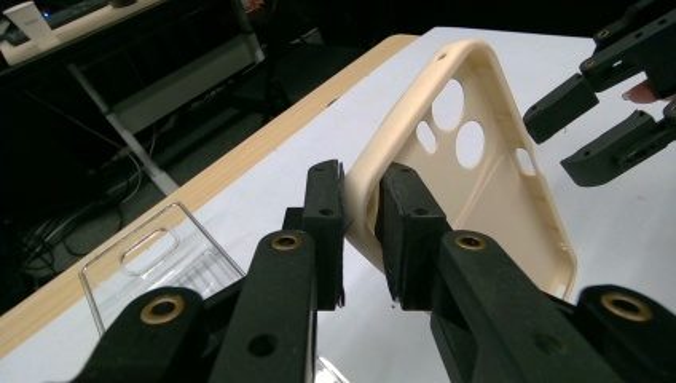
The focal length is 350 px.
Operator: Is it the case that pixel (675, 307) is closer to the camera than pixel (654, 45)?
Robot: nope
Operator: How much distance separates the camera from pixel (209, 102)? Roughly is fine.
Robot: It's about 210 centimeters away.
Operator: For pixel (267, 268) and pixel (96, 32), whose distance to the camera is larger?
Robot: Pixel (96, 32) is further.
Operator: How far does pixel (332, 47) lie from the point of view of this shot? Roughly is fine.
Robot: Estimated at 120 centimeters.
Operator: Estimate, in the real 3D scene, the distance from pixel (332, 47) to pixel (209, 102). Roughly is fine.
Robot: Straight line: 117 centimeters.
